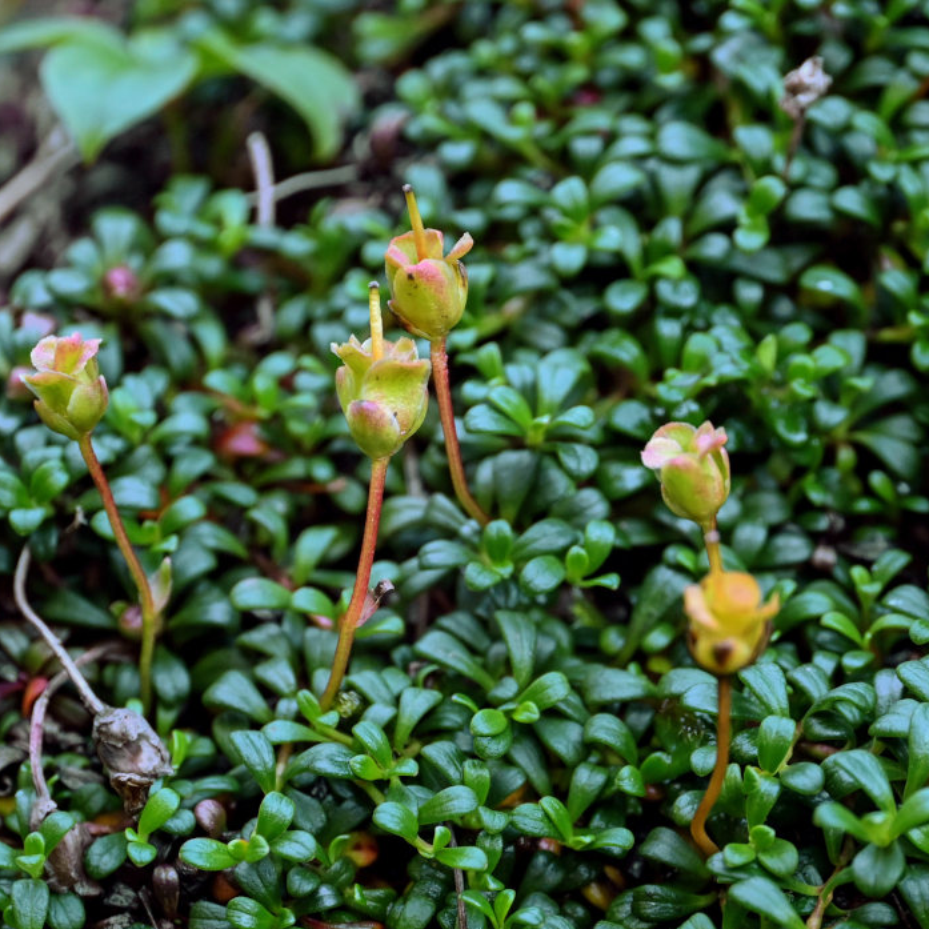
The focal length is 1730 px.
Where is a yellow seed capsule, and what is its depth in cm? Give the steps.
Pixel: (381, 388)
Opposite edges: (372, 287), (388, 457)
Apparent size = sqrt((388 - 372)^2 + (457 - 287)^2) = 171 px
True size: about 1.3 cm
Depth = focal length * true size / apparent size = 1730 * 1.3 / 171 = 13.2 cm
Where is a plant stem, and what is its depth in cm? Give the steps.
Pixel: (133, 568)
Opposite edges: (89, 433), (148, 712)
Apparent size = sqrt((148 - 89)^2 + (712 - 433)^2) = 285 px
True size: about 2.4 cm
Depth = focal length * true size / apparent size = 1730 * 2.4 / 285 = 14.6 cm
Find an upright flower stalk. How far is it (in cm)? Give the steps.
Pixel: (713, 595)
Opposite edges: (691, 425), (716, 851)
Apparent size = sqrt((716 - 691)^2 + (851 - 425)^2) = 427 px
True size: about 3.0 cm
Depth = focal length * true size / apparent size = 1730 * 3.0 / 427 = 12.2 cm
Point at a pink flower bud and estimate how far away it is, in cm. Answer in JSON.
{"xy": [691, 469], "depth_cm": 12.1}
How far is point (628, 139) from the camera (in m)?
0.170
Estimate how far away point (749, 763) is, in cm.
13.6
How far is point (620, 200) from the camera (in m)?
0.172
